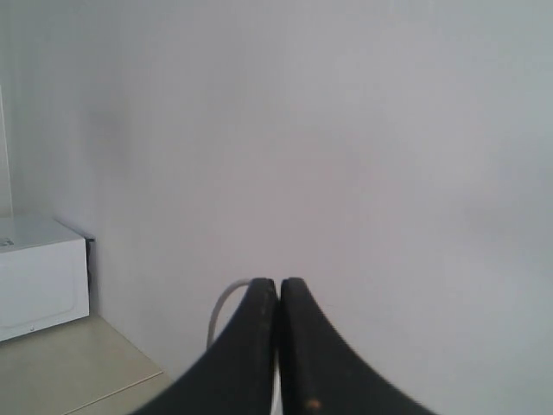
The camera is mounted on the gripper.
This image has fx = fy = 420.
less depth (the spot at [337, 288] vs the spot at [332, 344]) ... the spot at [332, 344]
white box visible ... yes
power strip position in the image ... not visible
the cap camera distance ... cap not visible
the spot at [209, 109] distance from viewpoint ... 77.5 cm
